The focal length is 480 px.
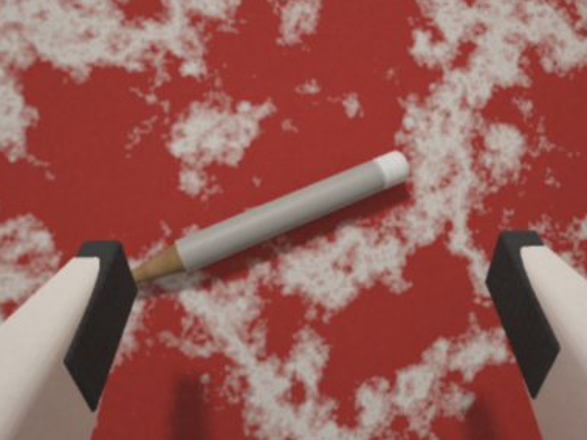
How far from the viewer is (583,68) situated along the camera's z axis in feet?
0.562

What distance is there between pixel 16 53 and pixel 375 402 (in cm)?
15.4

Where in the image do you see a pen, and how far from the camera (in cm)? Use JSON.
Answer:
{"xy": [274, 217], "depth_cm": 14.3}

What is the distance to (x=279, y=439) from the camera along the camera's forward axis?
15.4 cm

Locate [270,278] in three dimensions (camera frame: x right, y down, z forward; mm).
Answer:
(-7, 18, 153)

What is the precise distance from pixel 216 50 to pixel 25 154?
0.064 m

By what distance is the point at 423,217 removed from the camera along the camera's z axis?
161 mm

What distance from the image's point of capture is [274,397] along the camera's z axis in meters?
0.154

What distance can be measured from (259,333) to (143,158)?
0.065m

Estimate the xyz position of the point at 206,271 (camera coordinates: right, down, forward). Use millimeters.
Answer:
(-27, 16, 150)

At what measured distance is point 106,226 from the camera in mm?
146

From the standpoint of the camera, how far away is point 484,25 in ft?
0.541

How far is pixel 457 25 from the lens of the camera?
0.535 ft

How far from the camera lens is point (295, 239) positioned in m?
0.155
